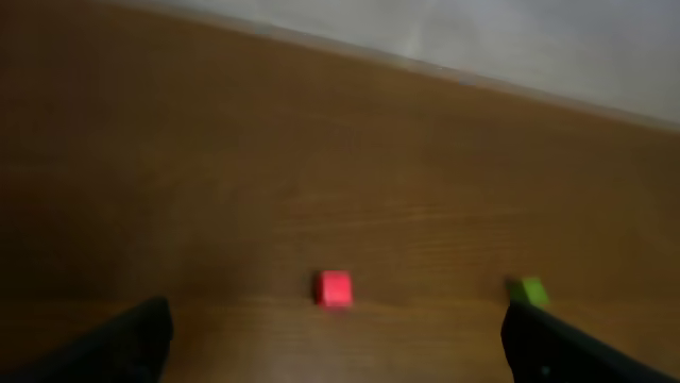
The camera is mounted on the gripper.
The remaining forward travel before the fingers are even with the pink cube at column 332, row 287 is 166 mm.
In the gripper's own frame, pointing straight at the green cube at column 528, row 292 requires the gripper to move down.
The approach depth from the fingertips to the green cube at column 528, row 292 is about 230 mm.
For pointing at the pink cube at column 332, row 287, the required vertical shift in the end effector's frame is down.
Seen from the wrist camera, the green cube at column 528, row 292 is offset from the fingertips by 201 mm to the right.
